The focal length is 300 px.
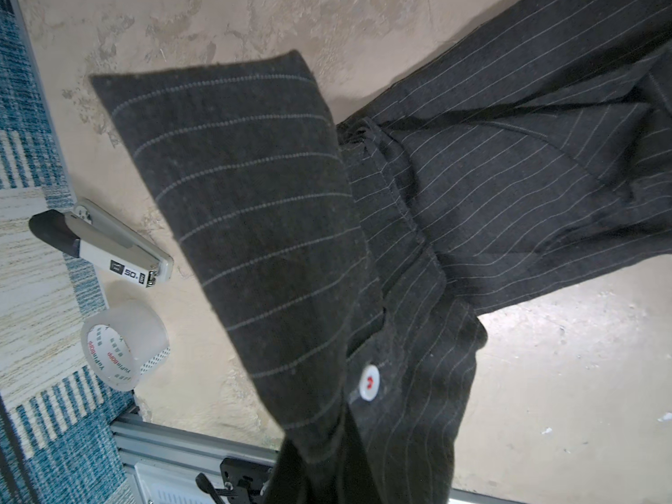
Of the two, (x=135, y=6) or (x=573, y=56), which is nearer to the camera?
(x=573, y=56)

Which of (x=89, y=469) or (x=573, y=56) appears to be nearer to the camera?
(x=573, y=56)

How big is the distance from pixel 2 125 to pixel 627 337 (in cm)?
69.2

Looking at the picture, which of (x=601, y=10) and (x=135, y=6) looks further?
(x=135, y=6)

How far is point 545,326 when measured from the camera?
255 mm

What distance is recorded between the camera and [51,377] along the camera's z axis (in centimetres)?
40.4

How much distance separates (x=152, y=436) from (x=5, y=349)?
0.224 meters

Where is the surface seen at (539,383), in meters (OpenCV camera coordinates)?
(0.174, 0.105, 0.269)

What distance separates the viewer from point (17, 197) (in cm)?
37.1

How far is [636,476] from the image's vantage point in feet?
0.878

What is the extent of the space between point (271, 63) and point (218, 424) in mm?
446

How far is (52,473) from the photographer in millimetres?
402

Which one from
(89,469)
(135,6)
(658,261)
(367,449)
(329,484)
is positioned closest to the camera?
(329,484)

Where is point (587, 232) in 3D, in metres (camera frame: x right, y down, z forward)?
(0.173, -0.013, 0.218)

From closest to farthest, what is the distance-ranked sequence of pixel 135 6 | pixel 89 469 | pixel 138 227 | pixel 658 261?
pixel 658 261 < pixel 135 6 < pixel 138 227 < pixel 89 469

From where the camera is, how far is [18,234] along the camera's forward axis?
1.218 feet

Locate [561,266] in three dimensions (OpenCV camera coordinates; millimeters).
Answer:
(159, 9, 223)

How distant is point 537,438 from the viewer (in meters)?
0.283

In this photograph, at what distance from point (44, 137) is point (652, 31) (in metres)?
0.639

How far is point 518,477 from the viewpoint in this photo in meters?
0.298

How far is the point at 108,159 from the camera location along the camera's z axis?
33.6cm

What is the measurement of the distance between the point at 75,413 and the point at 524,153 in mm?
632

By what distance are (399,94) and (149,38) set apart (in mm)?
251
